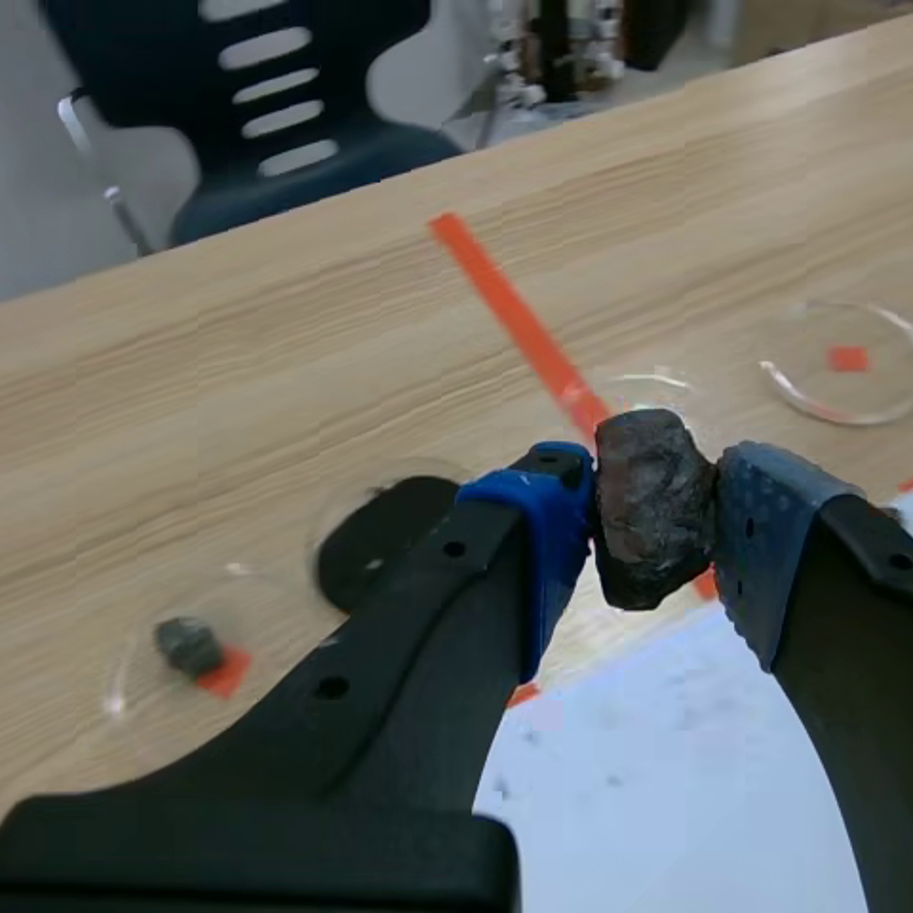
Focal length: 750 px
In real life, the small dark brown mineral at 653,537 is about 3.7 centimetres long.
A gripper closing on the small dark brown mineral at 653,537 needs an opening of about 2.3 centimetres.
